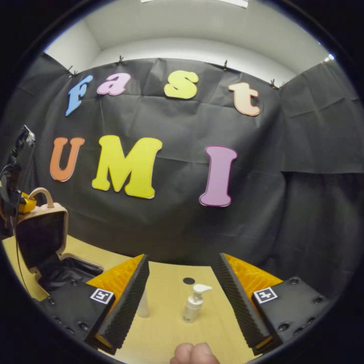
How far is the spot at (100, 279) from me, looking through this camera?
8.4 centimetres.
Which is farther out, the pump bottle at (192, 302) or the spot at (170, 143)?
The spot at (170, 143).
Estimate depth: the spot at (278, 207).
80.9 centimetres.
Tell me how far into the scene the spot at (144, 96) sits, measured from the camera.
78.4 centimetres.
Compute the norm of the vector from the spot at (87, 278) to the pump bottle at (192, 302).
40.5 centimetres.
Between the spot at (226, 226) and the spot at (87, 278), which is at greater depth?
The spot at (226, 226).
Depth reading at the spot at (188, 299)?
31.2 centimetres.
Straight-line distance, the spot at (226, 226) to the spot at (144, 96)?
94.5 centimetres.
